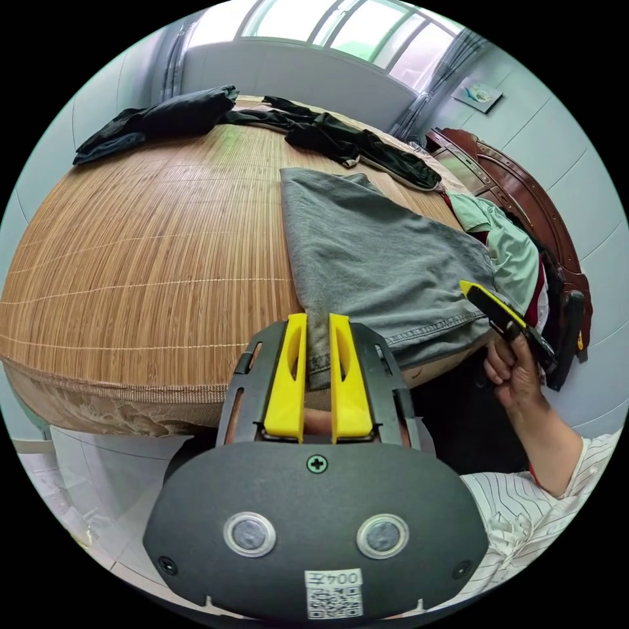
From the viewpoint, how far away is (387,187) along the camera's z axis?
483 mm

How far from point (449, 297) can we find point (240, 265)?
373mm

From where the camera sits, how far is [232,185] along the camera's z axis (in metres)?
0.264

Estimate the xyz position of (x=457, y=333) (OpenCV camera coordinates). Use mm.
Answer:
(260, 24, 279)

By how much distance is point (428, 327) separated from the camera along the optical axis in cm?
25.0

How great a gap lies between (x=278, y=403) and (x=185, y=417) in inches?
7.05

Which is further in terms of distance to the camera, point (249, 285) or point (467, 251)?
point (467, 251)

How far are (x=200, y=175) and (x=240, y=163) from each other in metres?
0.095

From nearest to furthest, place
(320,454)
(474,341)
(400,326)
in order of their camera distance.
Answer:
(320,454), (400,326), (474,341)

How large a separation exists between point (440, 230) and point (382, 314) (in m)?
0.367

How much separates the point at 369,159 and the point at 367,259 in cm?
55.7

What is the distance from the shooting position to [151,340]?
0.150 metres

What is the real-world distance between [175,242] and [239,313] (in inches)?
5.78

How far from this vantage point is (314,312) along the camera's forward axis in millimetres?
195

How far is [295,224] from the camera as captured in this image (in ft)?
0.780

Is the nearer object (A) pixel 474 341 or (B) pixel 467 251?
(A) pixel 474 341

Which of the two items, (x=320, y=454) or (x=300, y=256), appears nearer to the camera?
(x=320, y=454)

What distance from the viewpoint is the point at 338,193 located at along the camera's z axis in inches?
11.84

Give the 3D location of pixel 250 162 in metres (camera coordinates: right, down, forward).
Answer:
(-0.145, -0.351, 0.307)

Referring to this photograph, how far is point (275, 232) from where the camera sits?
250mm

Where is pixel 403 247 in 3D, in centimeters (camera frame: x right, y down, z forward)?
(17.7, -14.8, 33.1)

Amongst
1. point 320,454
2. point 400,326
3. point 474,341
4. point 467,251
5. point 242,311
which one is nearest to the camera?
point 320,454

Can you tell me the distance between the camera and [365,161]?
508 mm
